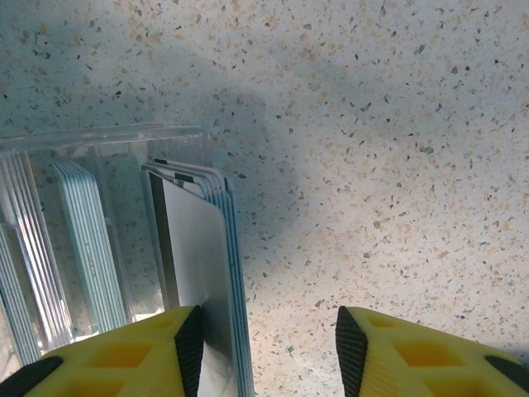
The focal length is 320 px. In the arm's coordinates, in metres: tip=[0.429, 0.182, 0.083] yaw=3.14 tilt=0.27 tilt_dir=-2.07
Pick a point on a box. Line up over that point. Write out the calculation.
Box: at (99, 136)
Going straight down, the gripper lands at: (251, 239)
Error right in the image ≈ -0.066 m
Error up in the image ≈ 0.052 m
Image right, in the arm's axes = (cos(yaw), sin(yaw)) = (cos(3.14), sin(3.14)) = (-1.000, 0.002)
Image up, in the arm's axes = (-sin(yaw), cos(yaw)) = (-0.002, -1.000)
Move = error right × image right + error up × image up = -0.066 × (-1.000, 0.002) + 0.052 × (-0.002, -1.000) = (0.066, -0.052) m
New position = tip + move = (0.429, 0.182) + (0.066, -0.052) = (0.495, 0.130) m
Length of the move = √(0.066² + (-0.052)²) = 0.084 m
Lined up before the move (within 0.02 m)? 0.084 ≥ 0.02, so no
